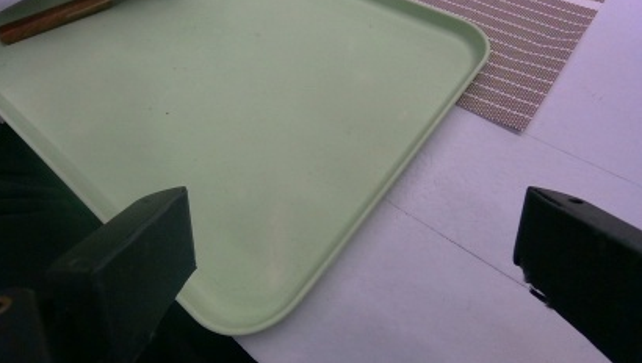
Which of point column 209, row 83 and point column 522, row 177 is the camera farther from?
A. point column 209, row 83
B. point column 522, row 177
A
Checking: how far is point column 528, row 345 from my camera right now?
A. 0.157 meters
B. 0.022 meters
C. 0.082 meters
D. 0.043 meters
A
How much distance separates the camera from point column 254, row 199?
A. 0.332 meters
B. 0.204 meters
B
Camera distance of point column 41, row 338?
A. 0.097 meters
B. 0.193 meters
C. 0.025 meters
D. 0.049 meters
D
distance from camera to point column 468, row 337?
A. 1.274 meters
B. 0.639 meters
C. 0.320 meters
D. 0.161 meters
D
Estimate the distance between the camera and point column 345, row 293.
A. 0.310 meters
B. 0.175 meters
B
